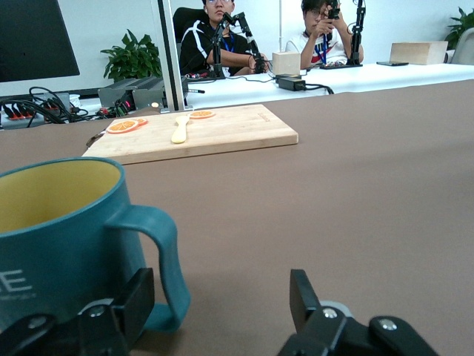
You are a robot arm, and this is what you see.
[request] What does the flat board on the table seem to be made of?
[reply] It seems to be made of light-coloured wood or bamboo.
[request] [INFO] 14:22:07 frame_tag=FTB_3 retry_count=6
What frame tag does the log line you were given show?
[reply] FTB_3
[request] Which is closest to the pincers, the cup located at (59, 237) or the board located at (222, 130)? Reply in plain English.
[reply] It's the cup that's closer.
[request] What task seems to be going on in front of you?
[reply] It's not certain, but it looks like a tabletop handling task with kitchen-type items set out near your gripper.
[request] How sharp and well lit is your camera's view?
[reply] The view is fairly evenly lit but a little soft and grainy.
